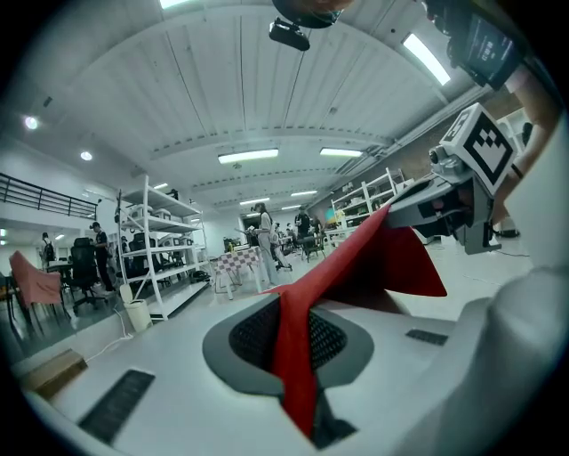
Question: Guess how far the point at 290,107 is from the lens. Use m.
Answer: 1.83m

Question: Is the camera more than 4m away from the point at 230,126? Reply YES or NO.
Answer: NO

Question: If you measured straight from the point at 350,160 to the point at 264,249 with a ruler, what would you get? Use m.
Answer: 3.90m

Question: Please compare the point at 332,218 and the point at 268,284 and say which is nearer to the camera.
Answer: the point at 268,284

